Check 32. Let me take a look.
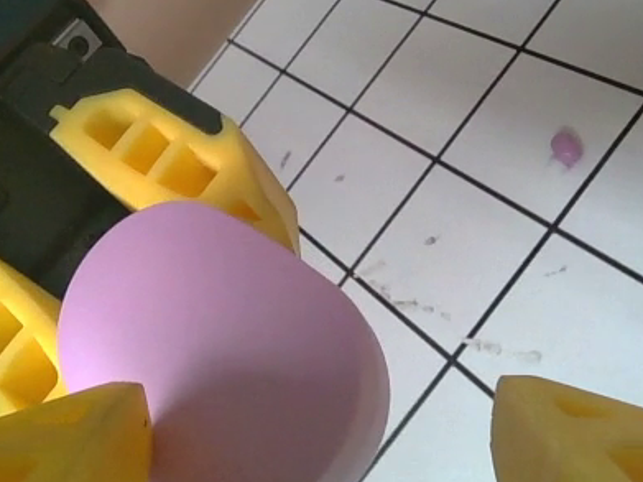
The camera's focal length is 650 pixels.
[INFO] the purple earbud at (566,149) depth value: 400 millimeters
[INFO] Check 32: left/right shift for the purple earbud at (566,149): Right by 158 millimeters
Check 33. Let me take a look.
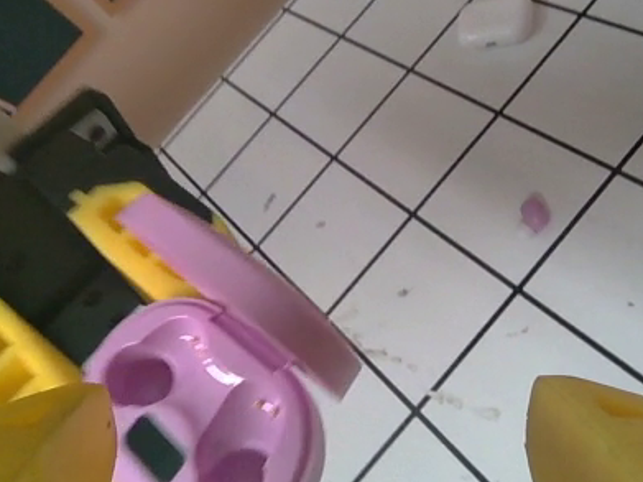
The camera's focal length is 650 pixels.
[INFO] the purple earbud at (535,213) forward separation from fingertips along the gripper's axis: 305 millimeters
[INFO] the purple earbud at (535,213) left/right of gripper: Right
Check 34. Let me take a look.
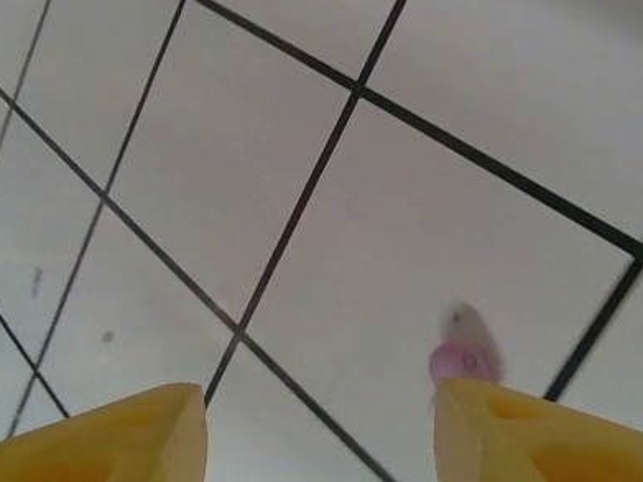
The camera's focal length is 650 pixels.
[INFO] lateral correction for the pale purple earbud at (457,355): Right
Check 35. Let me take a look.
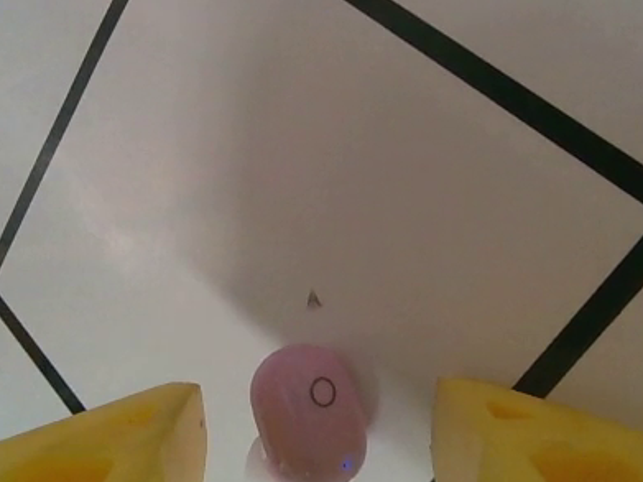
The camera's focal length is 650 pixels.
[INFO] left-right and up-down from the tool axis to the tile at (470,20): Right by 21 millimeters, then up by 51 millimeters
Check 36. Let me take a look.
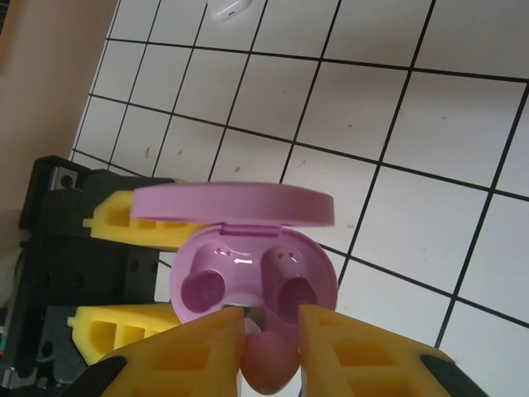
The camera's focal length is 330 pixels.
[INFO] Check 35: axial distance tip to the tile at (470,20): 24 millimeters
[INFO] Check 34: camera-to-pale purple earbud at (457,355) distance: 182 millimeters
